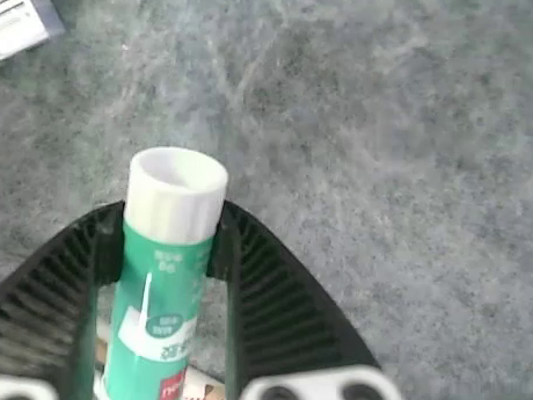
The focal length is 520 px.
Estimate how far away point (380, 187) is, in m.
0.161
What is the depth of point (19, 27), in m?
0.136
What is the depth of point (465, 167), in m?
0.159
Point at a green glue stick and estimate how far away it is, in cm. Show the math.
Pixel: (162, 308)
Opposite edges: (120, 277), (202, 288)
Apparent span = √((202 − 120)² + (288 − 277)²) = 83 px
Physical span ≈ 1.9 cm
Distance = focal length × physical span ÷ apparent span = 520 × 1.9 ÷ 83 = 11.9 cm
